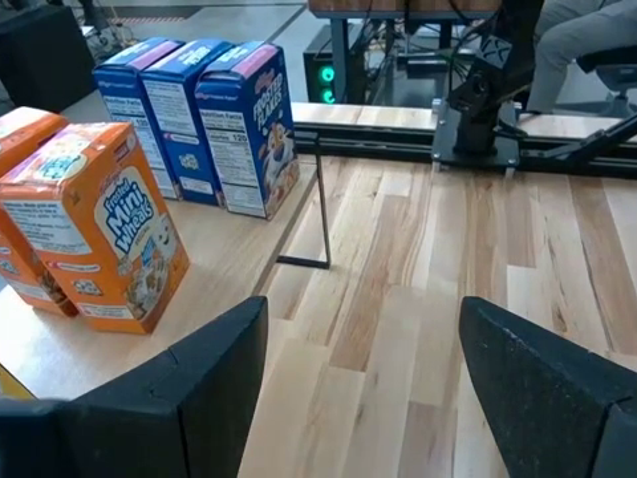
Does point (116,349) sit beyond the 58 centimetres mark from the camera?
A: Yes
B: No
B
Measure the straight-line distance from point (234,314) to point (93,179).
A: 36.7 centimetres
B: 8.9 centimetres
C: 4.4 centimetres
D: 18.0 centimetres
D
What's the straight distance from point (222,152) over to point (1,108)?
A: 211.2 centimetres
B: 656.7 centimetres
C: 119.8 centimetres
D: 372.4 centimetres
D
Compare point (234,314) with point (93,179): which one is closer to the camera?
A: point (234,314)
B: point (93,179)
A
